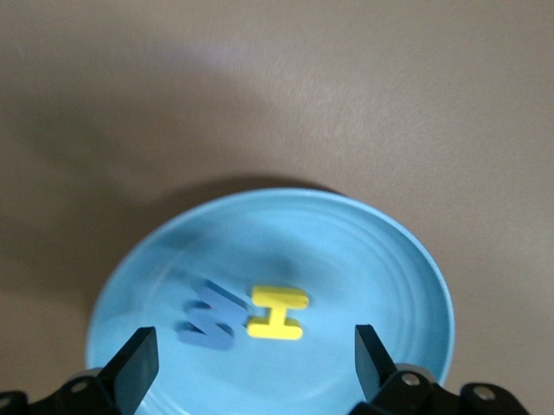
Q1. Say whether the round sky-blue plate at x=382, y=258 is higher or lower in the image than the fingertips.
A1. higher

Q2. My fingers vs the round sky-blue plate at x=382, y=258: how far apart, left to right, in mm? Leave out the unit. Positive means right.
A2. +68

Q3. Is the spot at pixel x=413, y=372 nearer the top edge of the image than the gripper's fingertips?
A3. no

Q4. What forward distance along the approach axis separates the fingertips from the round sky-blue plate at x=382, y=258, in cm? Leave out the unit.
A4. 2.5

